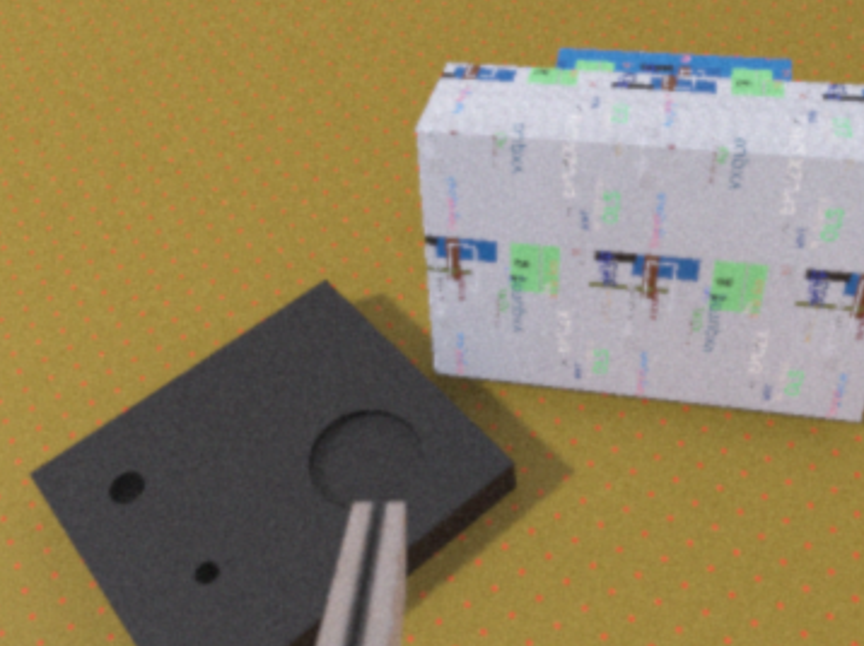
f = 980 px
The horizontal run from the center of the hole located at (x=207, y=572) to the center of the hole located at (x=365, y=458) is 0.06 m.
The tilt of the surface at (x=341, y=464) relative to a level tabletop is 0 deg.
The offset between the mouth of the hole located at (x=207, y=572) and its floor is 0.01 m.
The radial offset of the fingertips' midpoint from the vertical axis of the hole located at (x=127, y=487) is 0.13 m.
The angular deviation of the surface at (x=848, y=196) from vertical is 12 deg.
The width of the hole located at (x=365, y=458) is 0.04 m.
